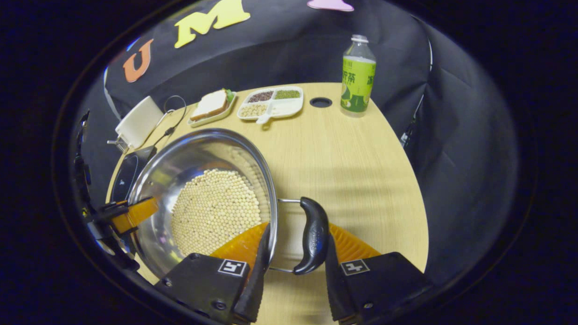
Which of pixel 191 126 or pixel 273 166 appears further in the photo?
pixel 191 126

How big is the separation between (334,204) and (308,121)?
20.3 centimetres

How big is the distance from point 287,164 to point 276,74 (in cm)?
48.5

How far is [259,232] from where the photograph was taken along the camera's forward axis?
4.59 inches

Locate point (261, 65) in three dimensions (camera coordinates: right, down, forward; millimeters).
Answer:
(-111, -436, 467)

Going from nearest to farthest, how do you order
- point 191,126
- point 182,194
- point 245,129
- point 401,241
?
point 401,241
point 182,194
point 245,129
point 191,126

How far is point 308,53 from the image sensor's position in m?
0.419

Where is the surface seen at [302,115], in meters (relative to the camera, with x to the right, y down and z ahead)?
(0.029, -0.119, 0.321)

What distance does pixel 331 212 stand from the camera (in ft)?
0.598

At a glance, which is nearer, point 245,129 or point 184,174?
point 184,174

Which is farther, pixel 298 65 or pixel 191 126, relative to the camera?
pixel 298 65

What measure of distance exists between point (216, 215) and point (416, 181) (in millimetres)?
323

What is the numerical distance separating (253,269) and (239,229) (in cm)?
12.5

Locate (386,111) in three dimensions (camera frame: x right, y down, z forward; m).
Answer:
(0.484, -0.294, 0.596)

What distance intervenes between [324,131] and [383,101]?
0.528 m

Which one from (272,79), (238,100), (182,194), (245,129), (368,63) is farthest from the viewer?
(272,79)

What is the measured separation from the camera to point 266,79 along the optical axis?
527 millimetres

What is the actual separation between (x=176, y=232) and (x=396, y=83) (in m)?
0.892

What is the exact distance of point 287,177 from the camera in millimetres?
228

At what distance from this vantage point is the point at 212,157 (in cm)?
22.3

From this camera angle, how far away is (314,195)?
0.662 feet

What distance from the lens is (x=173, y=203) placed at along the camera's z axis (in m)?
0.211

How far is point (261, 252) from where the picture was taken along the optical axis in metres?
0.086
